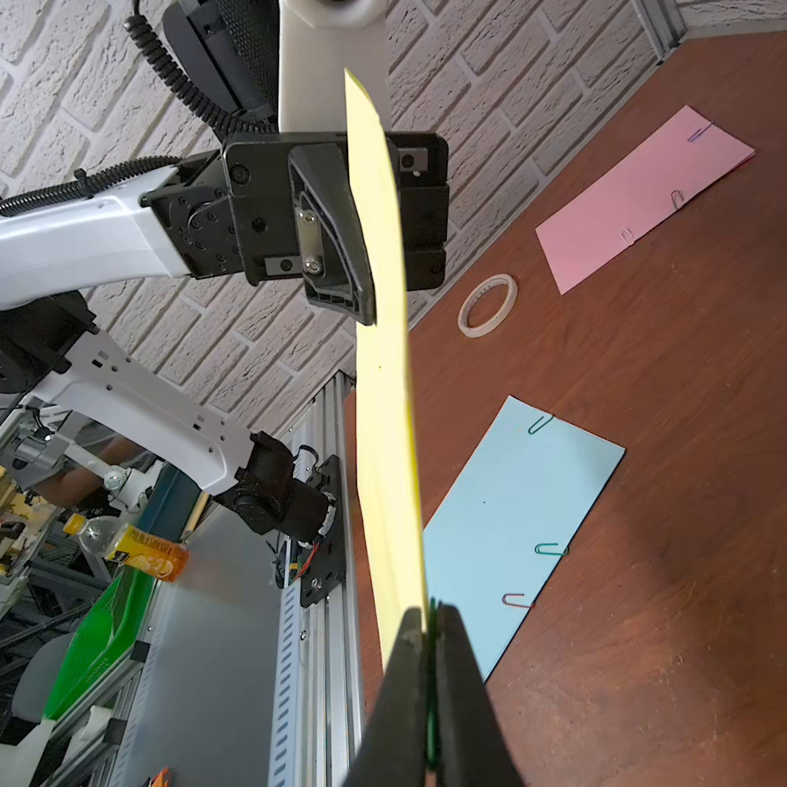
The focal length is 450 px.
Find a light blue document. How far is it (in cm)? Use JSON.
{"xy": [531, 480], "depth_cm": 39.7}
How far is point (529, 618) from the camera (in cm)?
33.3
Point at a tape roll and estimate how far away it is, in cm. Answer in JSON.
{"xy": [494, 281], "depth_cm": 60.8}
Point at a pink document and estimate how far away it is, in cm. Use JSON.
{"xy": [687, 155], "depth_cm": 48.0}
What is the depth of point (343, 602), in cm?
49.0
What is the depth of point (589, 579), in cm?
31.7
